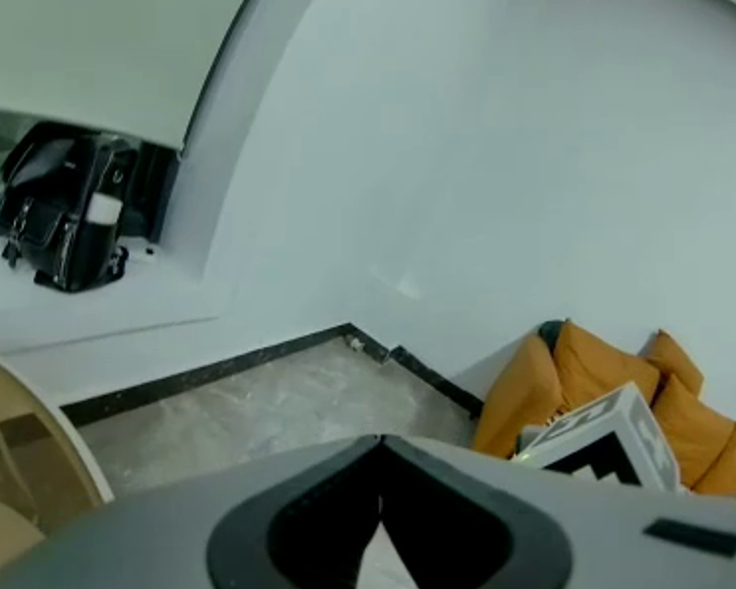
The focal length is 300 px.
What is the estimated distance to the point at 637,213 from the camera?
3.367 feet

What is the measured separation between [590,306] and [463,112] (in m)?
1.11

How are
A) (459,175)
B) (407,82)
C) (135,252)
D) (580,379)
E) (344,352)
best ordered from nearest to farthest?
(135,252), (407,82), (580,379), (459,175), (344,352)

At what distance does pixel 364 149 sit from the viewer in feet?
3.03

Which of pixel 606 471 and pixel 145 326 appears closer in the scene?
pixel 606 471

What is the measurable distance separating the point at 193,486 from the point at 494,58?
1793 millimetres

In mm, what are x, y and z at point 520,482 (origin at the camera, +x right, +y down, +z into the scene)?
(41, 51, 67)

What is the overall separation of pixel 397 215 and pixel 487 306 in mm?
613

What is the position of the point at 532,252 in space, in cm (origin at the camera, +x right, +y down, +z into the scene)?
(75.1, -19.1, 125.4)

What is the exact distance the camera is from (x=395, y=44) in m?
0.74

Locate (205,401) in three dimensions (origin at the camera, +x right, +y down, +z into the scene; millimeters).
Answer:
(-511, 336, 853)

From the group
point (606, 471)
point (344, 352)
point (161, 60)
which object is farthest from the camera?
point (344, 352)

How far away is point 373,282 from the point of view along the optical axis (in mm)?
1572

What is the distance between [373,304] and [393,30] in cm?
120.9

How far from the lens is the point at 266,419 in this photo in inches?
35.77

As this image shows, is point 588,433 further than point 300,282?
No

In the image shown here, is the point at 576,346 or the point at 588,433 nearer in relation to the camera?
the point at 588,433

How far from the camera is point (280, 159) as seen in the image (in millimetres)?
687

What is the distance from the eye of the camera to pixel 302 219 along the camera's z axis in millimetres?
877

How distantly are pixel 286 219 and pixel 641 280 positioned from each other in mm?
1481

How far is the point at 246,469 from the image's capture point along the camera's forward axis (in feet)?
0.26

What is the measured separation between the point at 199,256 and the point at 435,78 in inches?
41.36

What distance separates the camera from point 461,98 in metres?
1.25
